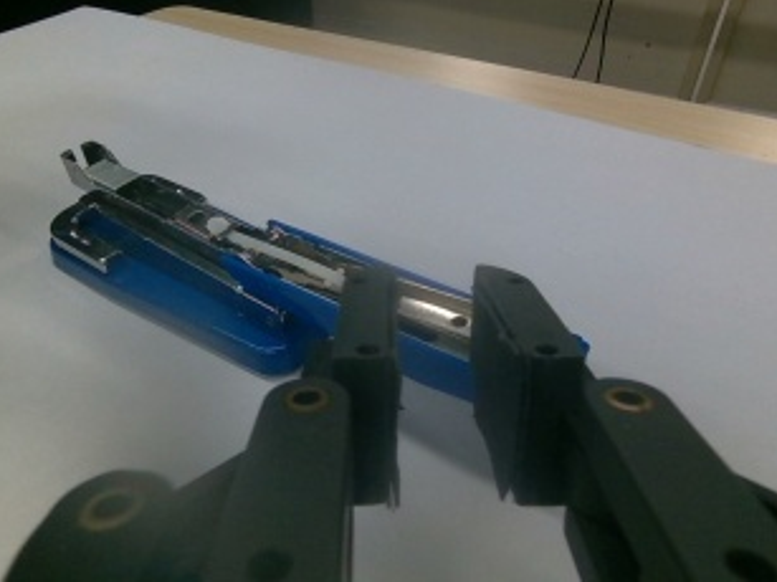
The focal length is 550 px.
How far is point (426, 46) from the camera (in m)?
1.471
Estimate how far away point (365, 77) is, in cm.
36.2
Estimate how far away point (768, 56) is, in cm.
114.6
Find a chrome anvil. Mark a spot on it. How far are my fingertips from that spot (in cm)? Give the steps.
Where the fingertips would meet: pixel (427, 309), depth: about 11.2 cm
Chrome anvil: pixel (234, 282), depth: about 18.5 cm
Forward = object depth - fingertip depth = 18.5 - 11.2 = 7.3 cm
Right of the fingertips: about -5.9 cm
Down from the fingertips: about -0.5 cm
Total distance = sqrt(forward^2 + right^2 + down^2) = sqrt(7.3^2 + (-5.9)^2 + (-0.5)^2) = 9.4 cm
